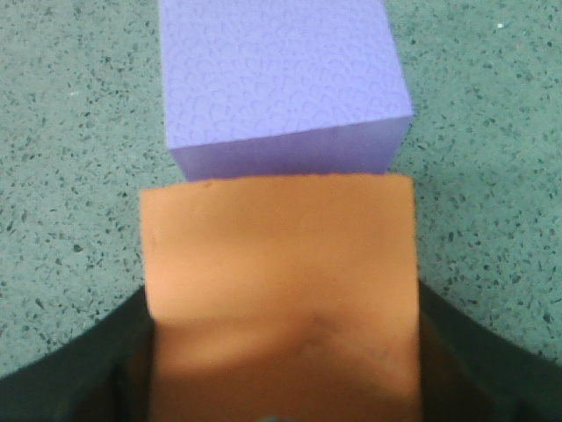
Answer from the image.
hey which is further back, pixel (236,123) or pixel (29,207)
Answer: Measured from the camera, the farther of pixel (236,123) and pixel (29,207) is pixel (29,207).
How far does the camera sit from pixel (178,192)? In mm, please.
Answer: The distance between the lens and pixel (178,192) is 86 mm.
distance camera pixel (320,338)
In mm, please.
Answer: The camera is separated from pixel (320,338) by 84 mm.
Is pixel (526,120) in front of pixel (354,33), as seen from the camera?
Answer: No
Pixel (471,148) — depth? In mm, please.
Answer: Measured from the camera, pixel (471,148) is 165 mm away.
